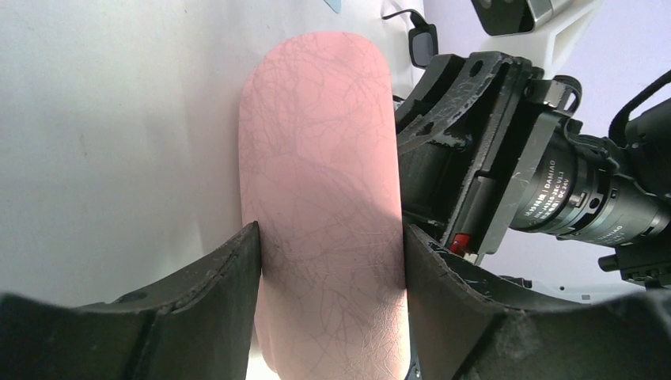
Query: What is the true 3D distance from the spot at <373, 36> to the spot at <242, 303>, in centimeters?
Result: 37
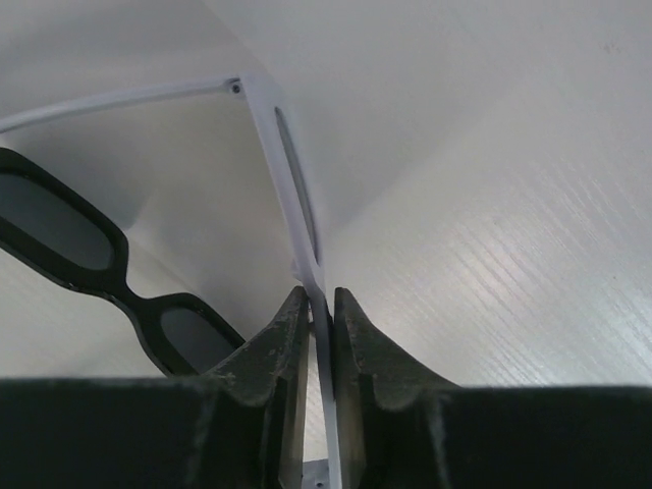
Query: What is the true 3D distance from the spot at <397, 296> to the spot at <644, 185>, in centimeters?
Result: 10
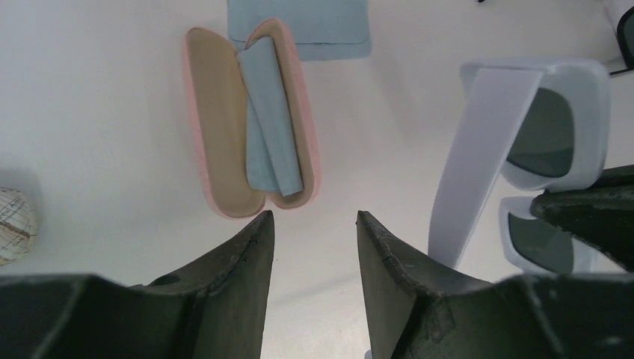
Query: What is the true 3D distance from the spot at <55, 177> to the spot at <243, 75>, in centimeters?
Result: 18
